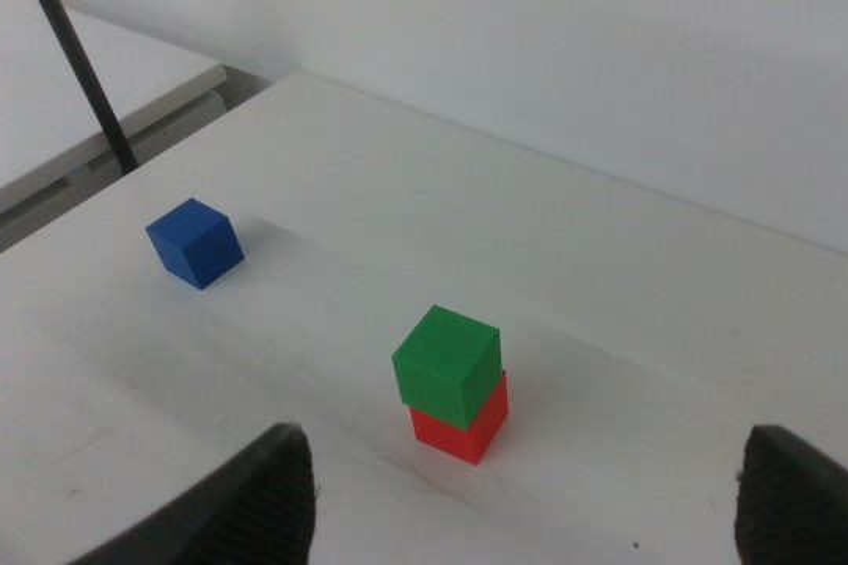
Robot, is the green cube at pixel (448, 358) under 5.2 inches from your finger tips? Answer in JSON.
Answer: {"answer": false}
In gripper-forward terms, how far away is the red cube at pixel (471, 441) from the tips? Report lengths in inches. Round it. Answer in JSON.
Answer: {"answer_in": 12}
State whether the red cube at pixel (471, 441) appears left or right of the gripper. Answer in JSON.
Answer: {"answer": "left"}
